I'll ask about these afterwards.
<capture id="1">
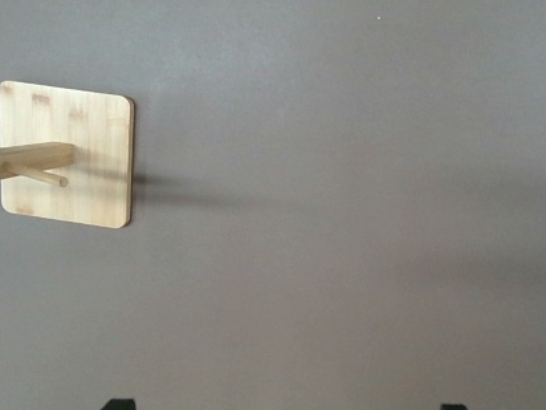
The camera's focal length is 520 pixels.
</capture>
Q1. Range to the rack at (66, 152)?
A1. 62.7 cm

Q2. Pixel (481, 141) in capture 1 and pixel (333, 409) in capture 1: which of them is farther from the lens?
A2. pixel (333, 409) in capture 1

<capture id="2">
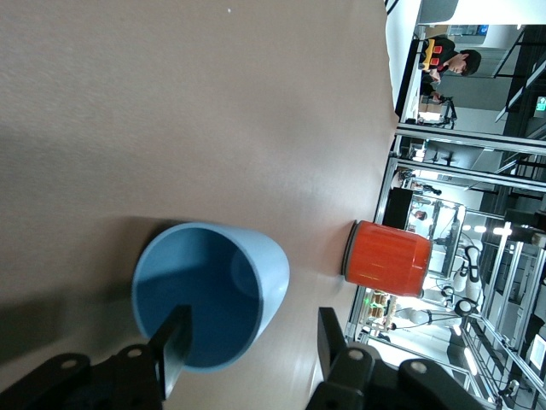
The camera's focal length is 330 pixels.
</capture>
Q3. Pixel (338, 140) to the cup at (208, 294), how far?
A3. 39.2 cm

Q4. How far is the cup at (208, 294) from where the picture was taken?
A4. 24.1 cm

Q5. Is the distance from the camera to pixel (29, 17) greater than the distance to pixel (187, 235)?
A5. nope

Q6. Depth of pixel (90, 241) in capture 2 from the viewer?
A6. 15.4 cm

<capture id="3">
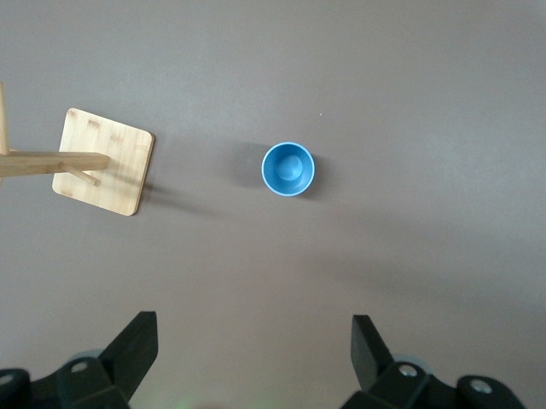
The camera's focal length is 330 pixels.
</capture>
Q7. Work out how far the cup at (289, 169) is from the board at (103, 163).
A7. 32.7 cm

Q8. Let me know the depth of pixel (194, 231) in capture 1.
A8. 64.8 cm

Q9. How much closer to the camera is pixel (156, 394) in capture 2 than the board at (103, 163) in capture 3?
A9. 49.2 cm

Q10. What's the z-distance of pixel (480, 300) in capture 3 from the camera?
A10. 61.2 cm

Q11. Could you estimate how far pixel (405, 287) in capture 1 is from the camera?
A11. 61.9 cm

